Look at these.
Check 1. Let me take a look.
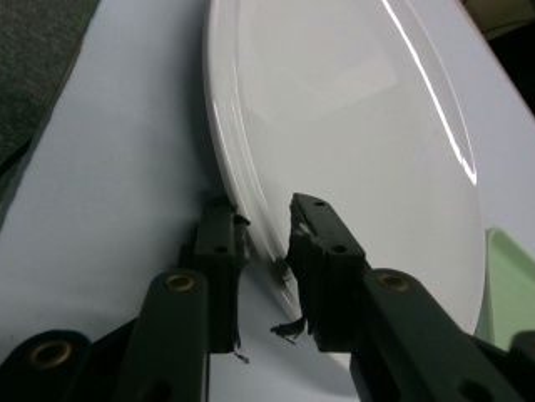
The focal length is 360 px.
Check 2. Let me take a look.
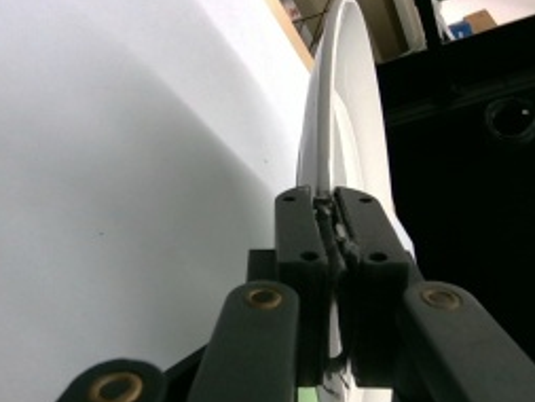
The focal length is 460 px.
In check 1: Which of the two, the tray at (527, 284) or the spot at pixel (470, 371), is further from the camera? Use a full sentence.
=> Comparing the spot at pixel (470, 371) and the tray at (527, 284), the more distant object is the tray at (527, 284).
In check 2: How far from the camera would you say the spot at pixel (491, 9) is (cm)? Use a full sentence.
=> The spot at pixel (491, 9) has a depth from the camera of 130.1 cm.
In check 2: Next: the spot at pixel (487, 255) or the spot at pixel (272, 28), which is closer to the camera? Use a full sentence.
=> In the comparison between the spot at pixel (487, 255) and the spot at pixel (272, 28), the closer to the camera is the spot at pixel (272, 28).
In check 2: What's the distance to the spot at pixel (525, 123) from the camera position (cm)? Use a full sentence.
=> Along the camera's viewing axis, the spot at pixel (525, 123) is 81.5 cm out.
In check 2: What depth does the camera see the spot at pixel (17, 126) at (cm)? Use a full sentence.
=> The camera depth at the spot at pixel (17, 126) is 14.1 cm.
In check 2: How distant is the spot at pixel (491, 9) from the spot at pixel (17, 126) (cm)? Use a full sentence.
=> The spot at pixel (491, 9) lies at a distance from the spot at pixel (17, 126) of about 147.2 cm.
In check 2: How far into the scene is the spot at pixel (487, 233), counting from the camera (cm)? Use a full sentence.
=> The spot at pixel (487, 233) has a depth from the camera of 84.5 cm.
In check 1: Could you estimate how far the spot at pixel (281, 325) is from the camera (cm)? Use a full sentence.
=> From the lens, the spot at pixel (281, 325) is about 10.4 cm away.
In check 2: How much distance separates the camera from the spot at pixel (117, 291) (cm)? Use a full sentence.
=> The spot at pixel (117, 291) lies at roughly 16.3 cm from the camera.
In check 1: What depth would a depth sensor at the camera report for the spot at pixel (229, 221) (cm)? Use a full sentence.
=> Measured from the camera, the spot at pixel (229, 221) is 8.1 cm away.
